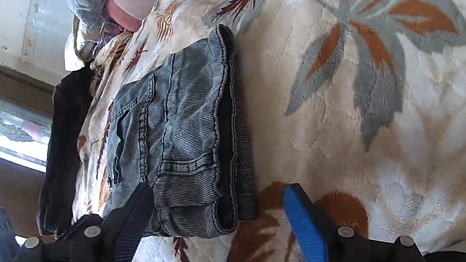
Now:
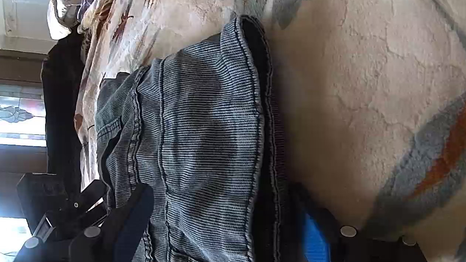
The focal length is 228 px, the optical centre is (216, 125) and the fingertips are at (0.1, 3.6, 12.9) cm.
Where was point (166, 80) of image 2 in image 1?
[175, 61]
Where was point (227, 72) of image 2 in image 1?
[210, 51]
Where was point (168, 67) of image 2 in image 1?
[178, 55]
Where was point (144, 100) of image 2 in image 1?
[158, 78]
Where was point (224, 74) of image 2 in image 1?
[208, 52]
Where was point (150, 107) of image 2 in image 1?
[163, 80]
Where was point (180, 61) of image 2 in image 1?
[185, 51]
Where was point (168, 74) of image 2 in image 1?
[178, 58]
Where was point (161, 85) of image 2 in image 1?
[172, 66]
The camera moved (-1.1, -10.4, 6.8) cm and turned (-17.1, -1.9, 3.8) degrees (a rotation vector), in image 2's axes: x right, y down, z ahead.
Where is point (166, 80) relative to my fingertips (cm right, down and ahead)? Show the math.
Same point in image 1: (175, 61)
Lens distortion: small
With the camera's turn undone = (175, 61) rotated by (17.1, 1.9, -3.8) degrees = (170, -18)
Parallax in y = -18 - 80 = -98 px
Pixels from centre = -18 - 125 = -143 px
Depth = (focal length · move down - pixels from centre · move ahead) / parallax = (228 · (-10.4) - (-143) · 6.8) / (-98) = (-2371.2 - (-972.4)) / (-98) = -1398.8 / (-98) = 14.3 cm
Right of the camera ≈ -3.3 cm
Down from the camera ≈ -2.9 cm
Offset = (right, down, depth) - fingertips = (-3.3, -2.9, 14.3) - (0.1, 3.6, 12.9) = (-3.4, -6.5, 1.4) cm
Would closing now pinch that exact spot? no
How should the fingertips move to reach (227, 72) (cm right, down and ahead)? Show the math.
Same point in image 1: (210, 51)
Lens distortion: small
With the camera's turn undone = (210, 51) rotated by (17.1, 1.9, -3.8) degrees = (209, -35)
Parallax in y = -35 - 72 = -107 px
Pixels from centre = -35 - 125 = -160 px
Depth = (focal length · move down - pixels from centre · move ahead) / parallax = (228 · (-10.4) - (-160) · 6.8) / (-107) = (-2371.2 - (-1088)) / (-107) = -1283.2 / (-107) = 12.0 cm
Right of the camera = (x - centre x) · depth / focal length = (227 - 216) · 12.0 / 228 = 0.6 cm
Down from the camera = (y - centre y) · depth / focal length = (72 - 125) · 12.0 / 228 = -2.8 cm
Offset = (right, down, depth) - fingertips = (0.6, -2.8, 12.0) - (0.1, 3.6, 12.9) = (0.5, -6.4, -0.9) cm
Would closing now pinch that exact spot? no
